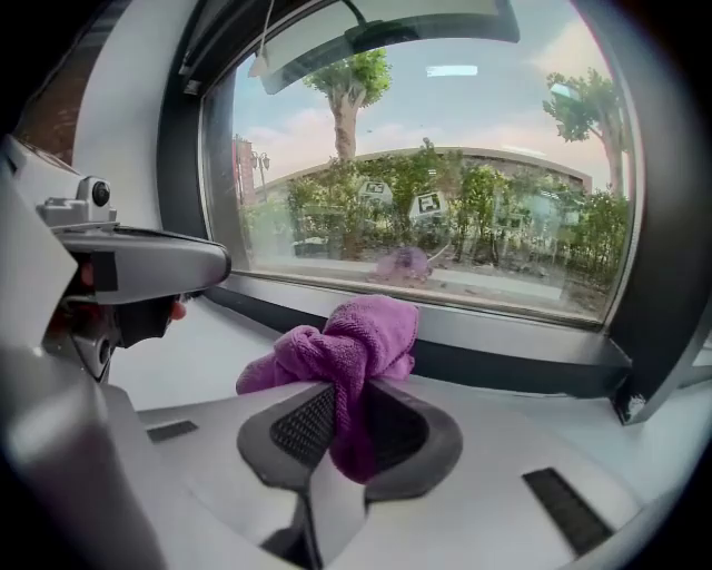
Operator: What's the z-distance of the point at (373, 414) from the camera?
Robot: 87 mm
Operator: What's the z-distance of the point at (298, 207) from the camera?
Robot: 265 mm
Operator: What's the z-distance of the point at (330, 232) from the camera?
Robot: 256 mm
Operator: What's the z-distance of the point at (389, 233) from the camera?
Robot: 215 mm
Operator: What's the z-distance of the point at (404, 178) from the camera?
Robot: 180 mm
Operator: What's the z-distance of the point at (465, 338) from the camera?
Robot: 138 mm
